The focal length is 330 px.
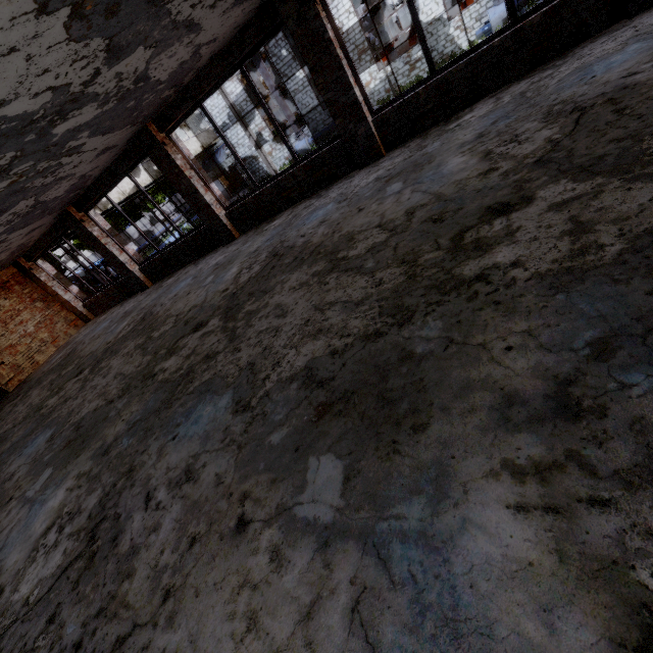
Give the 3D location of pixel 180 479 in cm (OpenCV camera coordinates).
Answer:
(-121, 126, 269)

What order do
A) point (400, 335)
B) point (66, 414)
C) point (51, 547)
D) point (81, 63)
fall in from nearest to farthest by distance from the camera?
point (400, 335) → point (51, 547) → point (81, 63) → point (66, 414)

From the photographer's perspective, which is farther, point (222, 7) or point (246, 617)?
point (222, 7)

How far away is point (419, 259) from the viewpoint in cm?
313

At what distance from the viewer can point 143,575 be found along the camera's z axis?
216cm

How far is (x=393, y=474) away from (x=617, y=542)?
89 cm

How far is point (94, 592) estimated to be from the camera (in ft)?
7.52

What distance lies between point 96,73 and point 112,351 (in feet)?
17.7

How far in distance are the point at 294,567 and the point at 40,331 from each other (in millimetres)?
15625

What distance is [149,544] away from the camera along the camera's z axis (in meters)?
2.34

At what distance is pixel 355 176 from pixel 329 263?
362 centimetres

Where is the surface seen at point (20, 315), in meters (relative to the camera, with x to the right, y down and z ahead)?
(-11.55, -0.41, 12.34)

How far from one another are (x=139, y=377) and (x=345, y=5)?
2521 cm

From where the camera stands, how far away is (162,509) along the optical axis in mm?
2533

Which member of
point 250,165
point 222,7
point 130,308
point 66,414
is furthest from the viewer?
point 250,165

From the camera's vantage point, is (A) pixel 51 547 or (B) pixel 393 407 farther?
(A) pixel 51 547

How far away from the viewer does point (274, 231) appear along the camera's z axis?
730cm

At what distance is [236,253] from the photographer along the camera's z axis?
7809 millimetres

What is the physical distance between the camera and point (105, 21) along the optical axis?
3.26 metres

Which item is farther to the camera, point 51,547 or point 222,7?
point 222,7

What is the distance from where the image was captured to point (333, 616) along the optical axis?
1.41m

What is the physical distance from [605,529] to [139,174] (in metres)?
24.6

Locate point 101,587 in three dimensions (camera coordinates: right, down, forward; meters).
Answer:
(-1.58, 1.83, 2.29)
